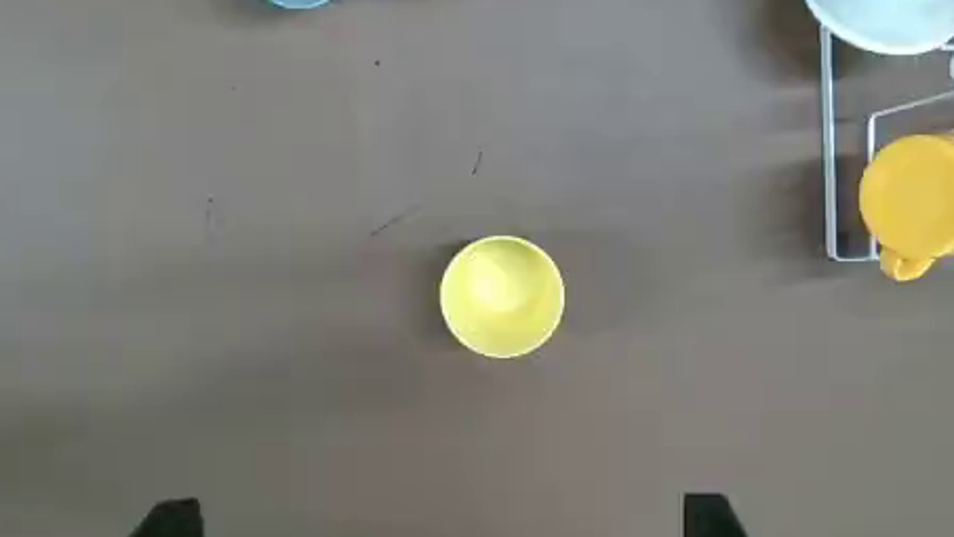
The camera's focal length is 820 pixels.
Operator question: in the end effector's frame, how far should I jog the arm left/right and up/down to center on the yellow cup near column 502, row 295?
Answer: You'd move 1.2 cm right and 4.7 cm down.
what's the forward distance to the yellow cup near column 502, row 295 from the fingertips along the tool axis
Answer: Roughly 39.9 cm ahead of the tips.
